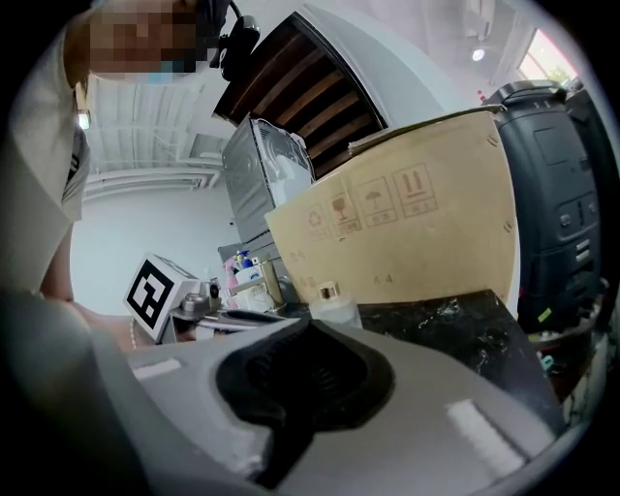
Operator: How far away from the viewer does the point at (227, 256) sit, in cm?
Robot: Around 207.5cm.
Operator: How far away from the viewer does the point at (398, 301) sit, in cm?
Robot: Around 24.5cm.
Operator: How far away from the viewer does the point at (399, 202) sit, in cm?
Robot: Around 19.2cm.
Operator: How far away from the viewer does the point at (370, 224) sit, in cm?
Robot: Around 22.8cm.
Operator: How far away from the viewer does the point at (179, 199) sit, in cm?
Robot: Around 181.2cm.
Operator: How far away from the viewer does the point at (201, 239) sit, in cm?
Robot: Around 198.9cm.
